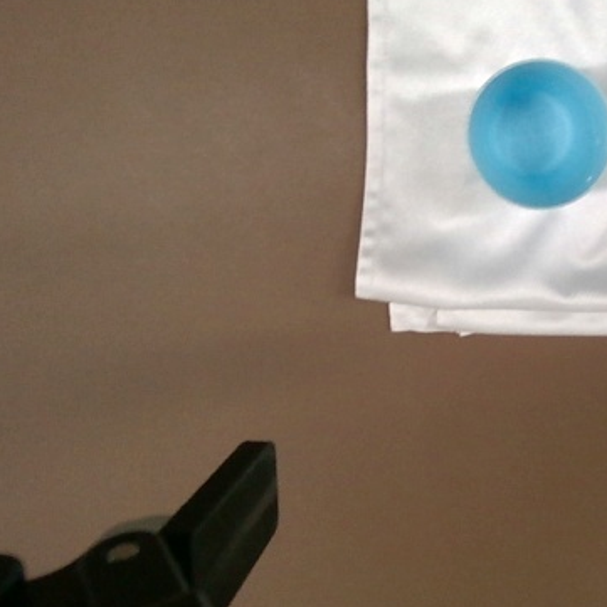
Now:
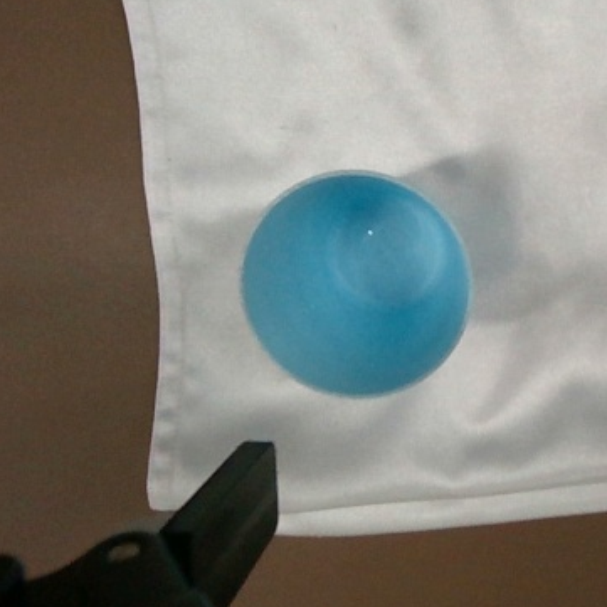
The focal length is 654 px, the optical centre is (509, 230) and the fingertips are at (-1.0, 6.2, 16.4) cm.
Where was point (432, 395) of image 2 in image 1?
[555, 237]
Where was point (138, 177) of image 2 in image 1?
[363, 64]
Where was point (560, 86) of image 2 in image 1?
out of view
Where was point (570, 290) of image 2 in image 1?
out of view
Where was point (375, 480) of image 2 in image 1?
[511, 291]
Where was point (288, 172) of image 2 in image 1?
[469, 69]
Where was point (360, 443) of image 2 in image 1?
[503, 264]
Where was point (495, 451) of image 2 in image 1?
[595, 281]
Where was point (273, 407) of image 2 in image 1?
[443, 235]
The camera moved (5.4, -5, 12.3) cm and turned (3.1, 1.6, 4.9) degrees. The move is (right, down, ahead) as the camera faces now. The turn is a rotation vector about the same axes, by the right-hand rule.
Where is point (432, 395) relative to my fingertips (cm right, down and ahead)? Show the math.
Match in image 1: (555, 237)
Lens distortion: small
With the camera's turn undone = (555, 237) rotated by (-3.1, -1.6, -4.9) degrees = (539, 269)
Parallax in y = 269 - 395 = -126 px
Pixels from centre = 269 - 230 = 39 px
Depth = (focal length * move down - pixels from centre * move ahead) / parallax = (654 * (-5) - 39 * 12.3) / (-126) = (-3270 - 479.7) / (-126) = -3749.7 / (-126) = 29.8 cm
Right of the camera = (x - centre x) * depth / focal length = (432 - 509) * 29.8 / 654 = -3.5 cm
Down from the camera = (y - centre y) * depth / focal length = (395 - 230) * 29.8 / 654 = 7.5 cm
From the fingertips = (right, down, depth) - fingertips = (-3.5, 7.5, 29.8) - (-1.0, 6.2, 16.4) = (-2.5, 1.3, 13.4) cm
Between the fingers? no
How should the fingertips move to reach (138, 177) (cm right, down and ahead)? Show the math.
Match in image 1: (363, 64)
Lens distortion: small
With the camera's turn undone = (363, 64) rotated by (-3.1, -1.6, -4.9) degrees = (333, 114)
Parallax in x = 333 - 138 = 195 px
Pixels from centre = 333 - 509 = -176 px
Depth = (focal length * move right - pixels from centre * move ahead) / parallax = (654 * 5.4 - (-176) * 12.3) / 195 = (3531.6 - (-2164.8)) / 195 = 5696.4 / 195 = 29.2 cm
Right of the camera = (x - centre x) * depth / focal length = (138 - 509) * 29.2 / 654 = -16.6 cm
Down from the camera = (y - centre y) * depth / focal length = (177 - 230) * 29.2 / 654 = -2.4 cm
From the fingertips = (right, down, depth) - fingertips = (-16.6, -2.4, 29.2) - (-1.0, 6.2, 16.4) = (-15.6, -8.6, 12.8) cm
Between the fingers? no
